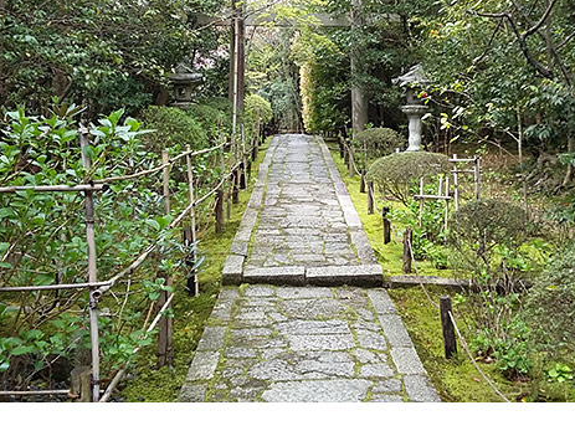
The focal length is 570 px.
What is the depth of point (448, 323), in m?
3.14
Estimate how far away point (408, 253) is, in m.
4.46
